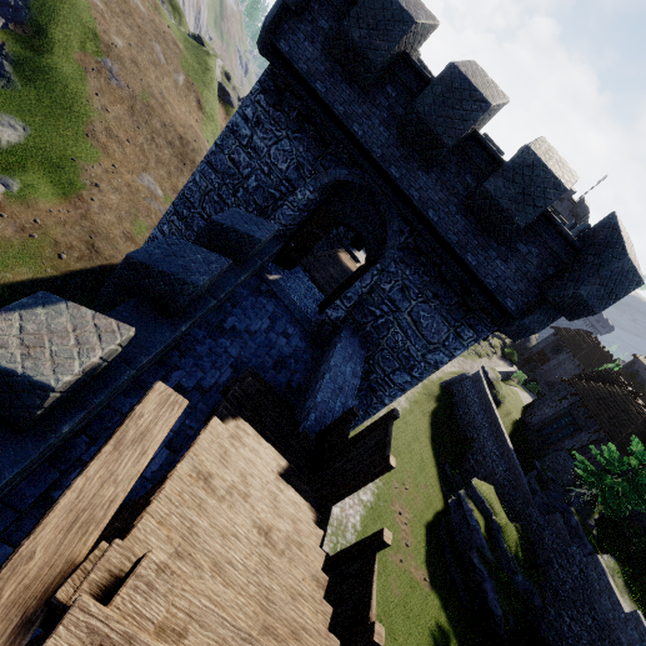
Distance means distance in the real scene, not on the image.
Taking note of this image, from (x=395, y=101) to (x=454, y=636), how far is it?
2618 centimetres

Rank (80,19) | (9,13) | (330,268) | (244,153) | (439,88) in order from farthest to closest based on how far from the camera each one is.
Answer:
(80,19) → (9,13) → (330,268) → (244,153) → (439,88)

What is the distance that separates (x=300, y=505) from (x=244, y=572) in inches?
79.1

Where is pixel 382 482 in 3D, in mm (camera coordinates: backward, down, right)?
(-25971, 10320, 3976)

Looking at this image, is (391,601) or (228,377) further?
(391,601)

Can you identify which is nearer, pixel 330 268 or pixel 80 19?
pixel 330 268

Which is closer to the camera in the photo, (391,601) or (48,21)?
(391,601)

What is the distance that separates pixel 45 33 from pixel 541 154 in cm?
3454

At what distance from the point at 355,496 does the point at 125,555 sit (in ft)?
76.4

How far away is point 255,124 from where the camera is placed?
38.8ft

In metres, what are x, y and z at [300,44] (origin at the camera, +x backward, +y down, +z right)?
(-10.26, -7.25, -0.55)

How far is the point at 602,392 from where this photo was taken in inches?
1295

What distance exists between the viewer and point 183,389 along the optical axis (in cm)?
796

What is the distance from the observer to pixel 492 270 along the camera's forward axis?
9.75 m

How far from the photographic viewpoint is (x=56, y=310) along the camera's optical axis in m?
5.23

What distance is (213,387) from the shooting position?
846 cm

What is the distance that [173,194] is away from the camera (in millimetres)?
30450

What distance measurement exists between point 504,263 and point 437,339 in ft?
9.22

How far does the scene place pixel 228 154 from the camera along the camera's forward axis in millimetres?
12444

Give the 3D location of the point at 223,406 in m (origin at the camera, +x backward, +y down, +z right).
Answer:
(-5.58, 1.13, -1.34)

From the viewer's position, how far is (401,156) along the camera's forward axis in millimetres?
9944

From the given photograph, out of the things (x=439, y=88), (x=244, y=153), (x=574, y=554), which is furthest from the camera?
(x=574, y=554)

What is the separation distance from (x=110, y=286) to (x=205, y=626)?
638 cm
